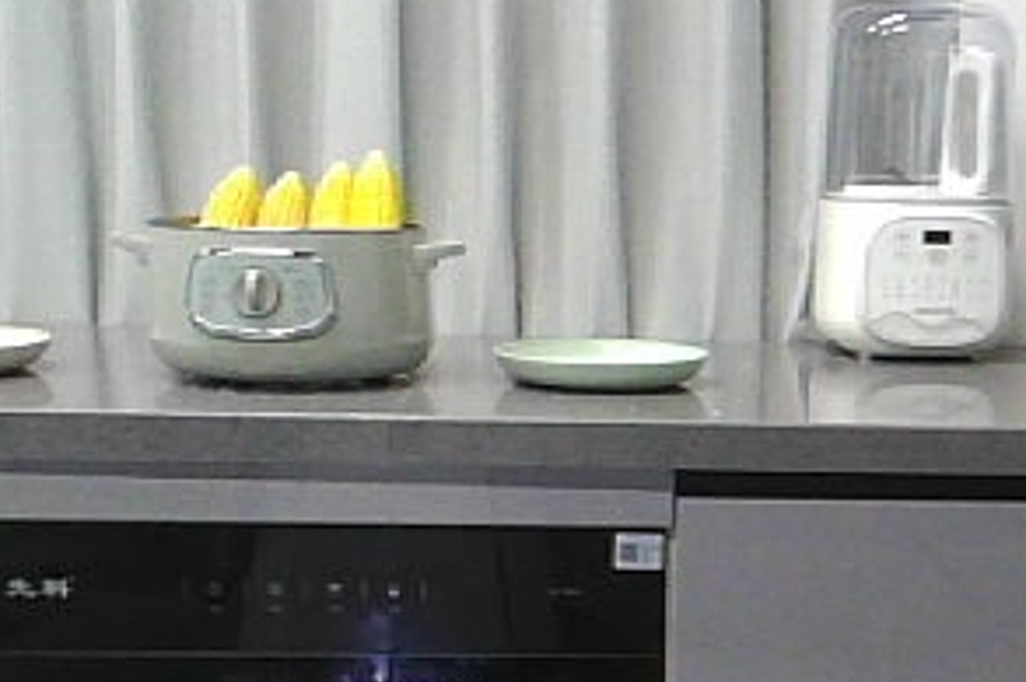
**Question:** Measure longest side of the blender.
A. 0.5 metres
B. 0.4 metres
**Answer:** B. 0.4 metres

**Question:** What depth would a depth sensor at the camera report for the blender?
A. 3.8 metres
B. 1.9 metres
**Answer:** B. 1.9 metres

